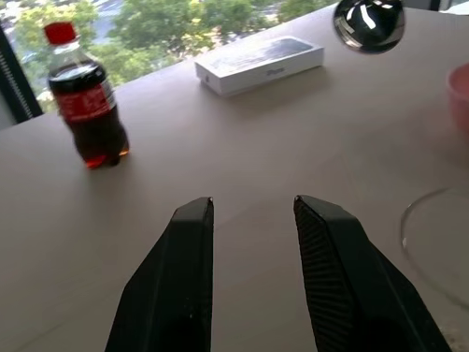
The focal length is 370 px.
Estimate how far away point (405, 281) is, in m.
0.07
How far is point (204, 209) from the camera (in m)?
0.09
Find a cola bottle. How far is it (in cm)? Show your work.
Position in the image: (78, 84)
Endpoints: (56, 22), (109, 165)
Size in pixels = √((109 − 56)² + (165 − 22)²) = 153 px
Physical size ≈ 14.0 cm
Depth = focal length × physical size ÷ size in pixels = 370 × 14.0 ÷ 153 = 33.9 cm
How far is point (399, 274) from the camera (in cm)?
6.6
